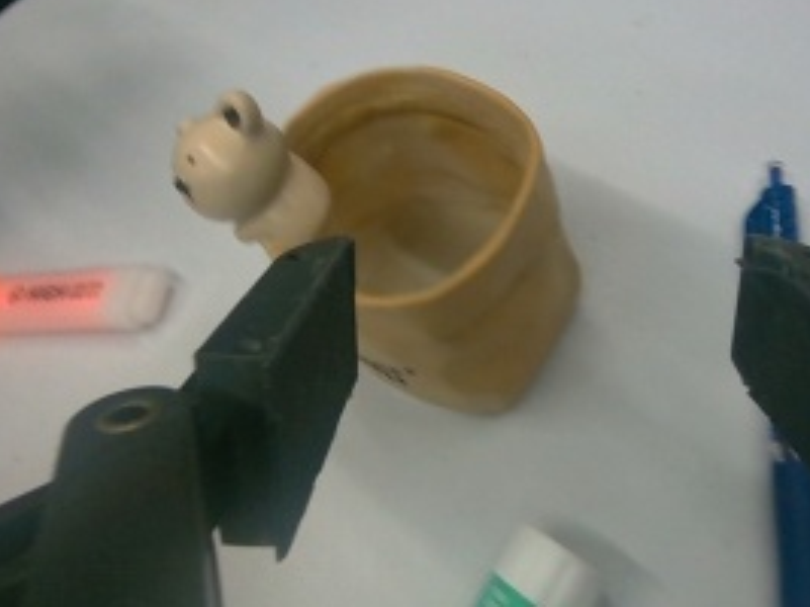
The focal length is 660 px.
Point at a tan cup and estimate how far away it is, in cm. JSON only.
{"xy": [420, 144], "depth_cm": 19.6}
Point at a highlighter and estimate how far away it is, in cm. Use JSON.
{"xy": [92, 298], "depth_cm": 24.9}
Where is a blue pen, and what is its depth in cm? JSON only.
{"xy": [772, 217], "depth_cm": 20.2}
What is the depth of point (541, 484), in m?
0.186
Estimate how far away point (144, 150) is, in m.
0.312
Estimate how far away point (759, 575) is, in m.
0.161
